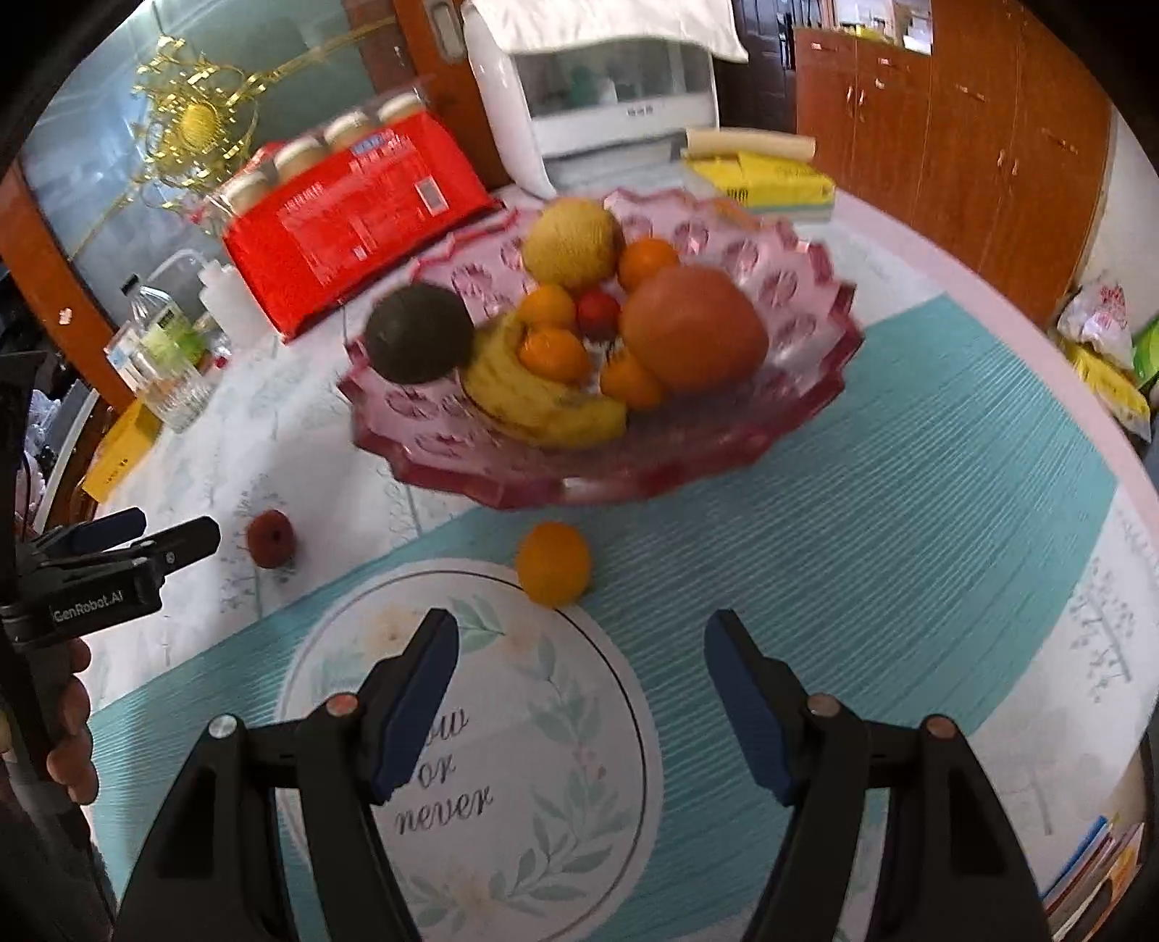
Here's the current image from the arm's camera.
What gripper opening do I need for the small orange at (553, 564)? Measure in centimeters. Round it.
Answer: Measured across, the small orange at (553, 564) comes to 3 centimeters.
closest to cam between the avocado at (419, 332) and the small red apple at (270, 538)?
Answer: Checking the avocado at (419, 332) against the small red apple at (270, 538), the one with less depth is the avocado.
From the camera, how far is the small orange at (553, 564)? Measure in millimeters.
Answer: The camera is separated from the small orange at (553, 564) by 177 millimeters.
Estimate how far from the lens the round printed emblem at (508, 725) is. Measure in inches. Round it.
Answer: The estimated depth of the round printed emblem at (508, 725) from the camera is 7 inches.
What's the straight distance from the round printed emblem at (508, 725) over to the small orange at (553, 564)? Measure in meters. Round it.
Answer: Between the round printed emblem at (508, 725) and the small orange at (553, 564), the distance is 0.07 meters.
